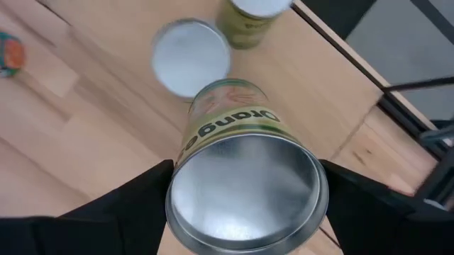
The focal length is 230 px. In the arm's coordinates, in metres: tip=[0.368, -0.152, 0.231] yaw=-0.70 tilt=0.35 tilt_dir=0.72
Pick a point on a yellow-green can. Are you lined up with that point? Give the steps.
Yellow-green can: at (244, 170)
Going straight down, the gripper lands at: (248, 169)
Gap right in the picture ≈ -0.004 m
Gap up in the picture ≈ 0.002 m
Picture right, in the arm's axes = (cos(yaw), sin(yaw)) = (cos(-0.70), sin(-0.70)) = (0.765, -0.644)
Picture up, in the arm's axes = (-sin(yaw), cos(yaw)) = (0.644, 0.765)
Move = gap right × picture right + gap up × picture up = -0.004 × (0.765, -0.644) + 0.002 × (0.644, 0.765) = (-0.002, 0.004) m
Target = tip + move = (0.368, -0.152) + (-0.002, 0.004) = (0.366, -0.148) m
Length of the move = √((-0.002)² + 0.004²) = 0.004 m
Lined up (within 0.02 m)? 0.004 < 0.02, so yes
